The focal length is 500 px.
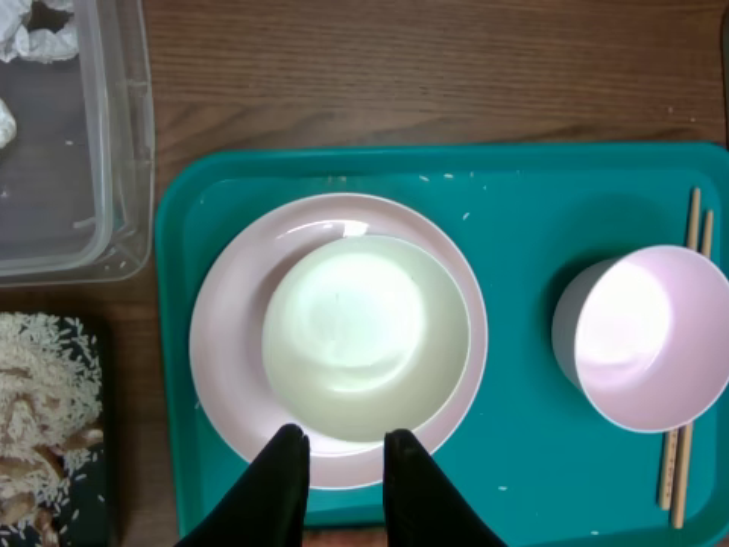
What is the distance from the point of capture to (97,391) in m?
0.298

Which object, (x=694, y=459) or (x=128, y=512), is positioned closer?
(x=128, y=512)

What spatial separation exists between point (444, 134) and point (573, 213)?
0.108 metres

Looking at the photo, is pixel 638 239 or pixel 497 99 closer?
pixel 497 99

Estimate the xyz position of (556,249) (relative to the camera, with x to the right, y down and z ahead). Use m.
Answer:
(0.134, -0.017, 0.349)

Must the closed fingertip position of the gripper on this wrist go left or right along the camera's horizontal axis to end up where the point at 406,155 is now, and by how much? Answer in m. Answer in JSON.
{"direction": "right", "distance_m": 0.030}

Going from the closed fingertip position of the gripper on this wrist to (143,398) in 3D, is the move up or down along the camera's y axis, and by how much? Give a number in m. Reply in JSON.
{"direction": "down", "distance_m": 0.045}

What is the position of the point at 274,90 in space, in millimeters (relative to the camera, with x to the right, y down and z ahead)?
(-57, -115, 307)

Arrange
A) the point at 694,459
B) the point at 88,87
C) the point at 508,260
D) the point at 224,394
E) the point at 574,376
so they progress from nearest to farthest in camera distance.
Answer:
the point at 88,87
the point at 224,394
the point at 574,376
the point at 508,260
the point at 694,459

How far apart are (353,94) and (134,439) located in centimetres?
26.1

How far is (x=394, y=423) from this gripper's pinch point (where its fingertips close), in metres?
0.210

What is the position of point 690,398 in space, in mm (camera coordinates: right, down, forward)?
(217, 83, 333)

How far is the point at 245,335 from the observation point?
0.300m

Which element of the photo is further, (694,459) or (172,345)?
(694,459)

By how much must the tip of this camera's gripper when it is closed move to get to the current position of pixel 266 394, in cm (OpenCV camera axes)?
(-5.6, 3.9, 20.3)

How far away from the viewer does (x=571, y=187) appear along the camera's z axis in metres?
0.348

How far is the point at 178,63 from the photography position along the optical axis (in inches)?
11.60

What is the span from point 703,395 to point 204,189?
0.349 meters

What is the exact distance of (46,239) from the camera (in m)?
0.283

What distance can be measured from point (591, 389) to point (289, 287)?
0.715 feet

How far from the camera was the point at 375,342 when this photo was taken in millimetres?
325

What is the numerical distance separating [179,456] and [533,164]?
298mm

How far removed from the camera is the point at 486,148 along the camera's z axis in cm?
32.2

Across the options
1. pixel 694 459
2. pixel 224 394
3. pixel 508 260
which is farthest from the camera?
pixel 694 459

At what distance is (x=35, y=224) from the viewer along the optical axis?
0.923 feet

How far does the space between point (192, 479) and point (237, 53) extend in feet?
0.882

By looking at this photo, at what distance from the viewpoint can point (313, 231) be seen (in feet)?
0.986
